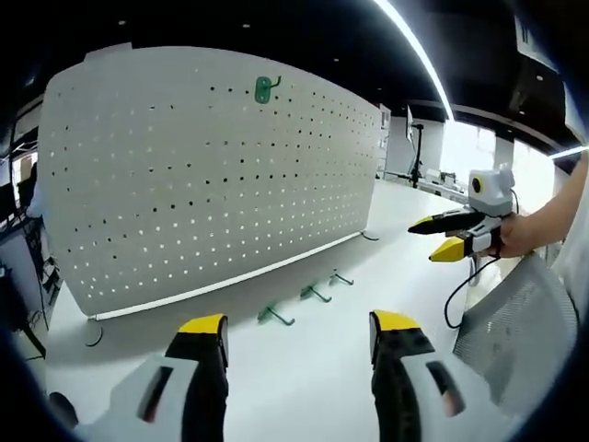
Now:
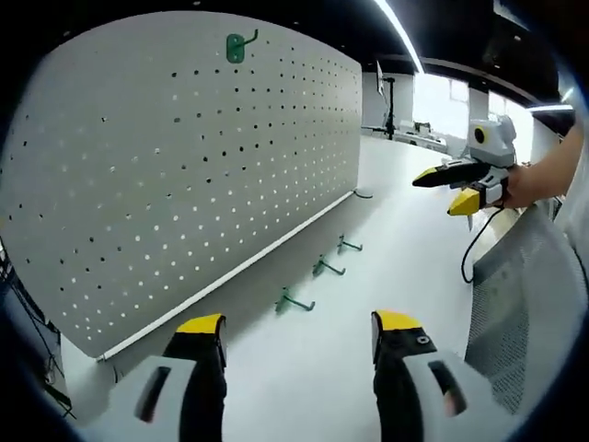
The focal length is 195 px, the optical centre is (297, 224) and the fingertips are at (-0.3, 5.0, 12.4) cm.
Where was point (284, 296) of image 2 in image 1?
[268, 308]
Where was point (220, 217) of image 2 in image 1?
[229, 231]
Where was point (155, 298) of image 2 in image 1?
[159, 282]
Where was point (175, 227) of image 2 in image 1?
[190, 229]
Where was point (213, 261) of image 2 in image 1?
[215, 265]
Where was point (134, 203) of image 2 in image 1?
[161, 201]
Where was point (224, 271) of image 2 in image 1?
[223, 277]
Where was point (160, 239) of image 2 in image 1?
[176, 235]
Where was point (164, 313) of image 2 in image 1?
[163, 297]
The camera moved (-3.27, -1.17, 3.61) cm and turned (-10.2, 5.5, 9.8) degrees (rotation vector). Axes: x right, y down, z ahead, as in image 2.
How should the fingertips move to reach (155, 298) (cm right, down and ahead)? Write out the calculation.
Same point in image 1: (159, 282)
Lens distortion: too large to triangulate
Depth: about 18.9 cm
Right of the camera: about -18.2 cm
Down from the camera: about 9.5 cm
Offset = (right, down, depth) - fingertips = (-18.2, 9.5, 18.9) - (-0.3, 5.0, 12.4) = (-17.9, 4.5, 6.5) cm
If I closed now, would that point be between the fingertips? no
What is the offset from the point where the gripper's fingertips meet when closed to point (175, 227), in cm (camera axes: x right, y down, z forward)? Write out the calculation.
Same point in image 1: (190, 229)
Lens distortion: too large to triangulate
Depth: about 19.2 cm
Right of the camera: about -14.0 cm
Down from the camera: about 0.3 cm
Offset = (right, down, depth) - fingertips = (-14.0, 0.3, 19.2) - (-0.3, 5.0, 12.4) = (-13.7, -4.7, 6.8) cm
If I closed now, would that point be between the fingertips? no
